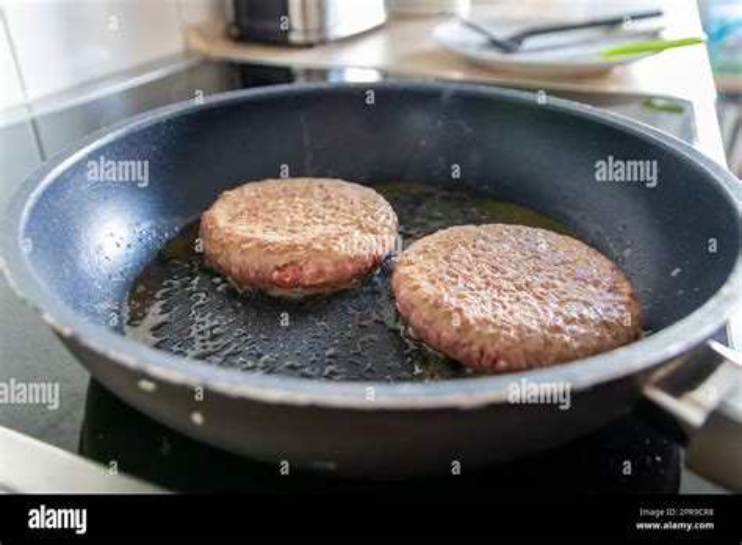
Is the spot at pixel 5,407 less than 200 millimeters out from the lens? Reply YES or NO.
NO.
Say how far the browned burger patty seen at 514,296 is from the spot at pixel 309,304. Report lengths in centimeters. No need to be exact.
9 centimeters.
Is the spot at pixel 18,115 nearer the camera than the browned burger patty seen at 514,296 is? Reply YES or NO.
NO.
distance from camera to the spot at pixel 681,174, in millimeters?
446 millimeters.
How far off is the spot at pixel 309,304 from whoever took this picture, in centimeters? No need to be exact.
46 centimeters.
